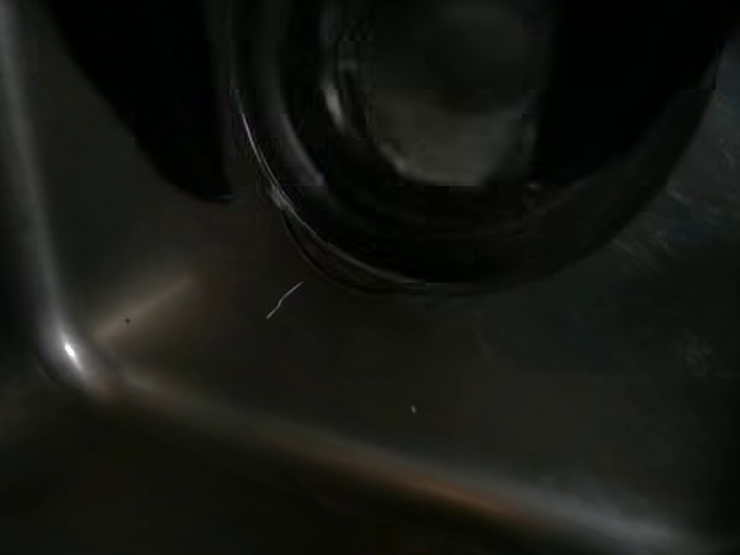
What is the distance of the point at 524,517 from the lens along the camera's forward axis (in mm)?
232

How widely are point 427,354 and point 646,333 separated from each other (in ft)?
0.254

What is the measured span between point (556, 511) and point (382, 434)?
0.222 ft

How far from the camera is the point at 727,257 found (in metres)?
0.193

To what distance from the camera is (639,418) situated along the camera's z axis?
217 mm

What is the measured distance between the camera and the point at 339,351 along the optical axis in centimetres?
24.8

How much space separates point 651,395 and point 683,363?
1.5cm

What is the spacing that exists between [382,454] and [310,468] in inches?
1.32

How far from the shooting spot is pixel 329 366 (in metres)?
0.251

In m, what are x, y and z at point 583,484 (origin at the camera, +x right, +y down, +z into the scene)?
(0.076, 0.074, 0.230)

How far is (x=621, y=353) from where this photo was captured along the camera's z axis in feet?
0.702

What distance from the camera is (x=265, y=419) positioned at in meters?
0.246

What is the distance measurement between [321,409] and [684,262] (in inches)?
5.56

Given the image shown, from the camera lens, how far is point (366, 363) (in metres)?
0.252

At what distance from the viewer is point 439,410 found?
0.244 meters

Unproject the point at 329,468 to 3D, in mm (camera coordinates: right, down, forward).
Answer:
(-16, 74, 245)

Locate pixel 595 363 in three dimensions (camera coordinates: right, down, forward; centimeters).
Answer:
(7.6, 2.9, 21.5)

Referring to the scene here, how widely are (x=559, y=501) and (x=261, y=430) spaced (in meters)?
0.114
